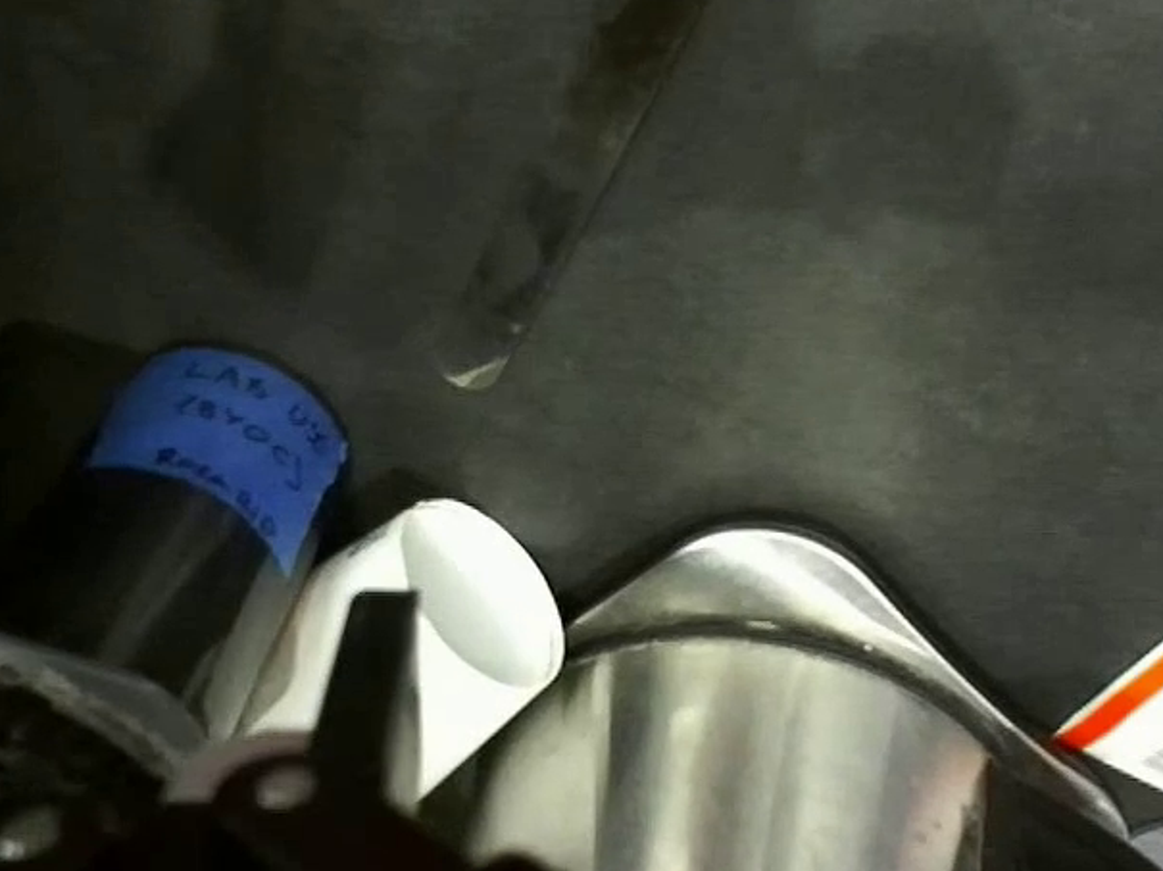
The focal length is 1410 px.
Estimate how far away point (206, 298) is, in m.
0.339
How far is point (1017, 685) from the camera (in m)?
0.368
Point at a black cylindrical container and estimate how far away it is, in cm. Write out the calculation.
Position in the image: (170, 539)
Edges: (81, 465), (301, 580)
Apparent span = sqrt((301 - 81)^2 + (580 - 465)^2) = 248 px
Physical span: about 5.5 cm
Depth = focal length * physical span / apparent span = 1410 * 5.5 / 248 = 31.3 cm
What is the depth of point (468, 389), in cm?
34.2
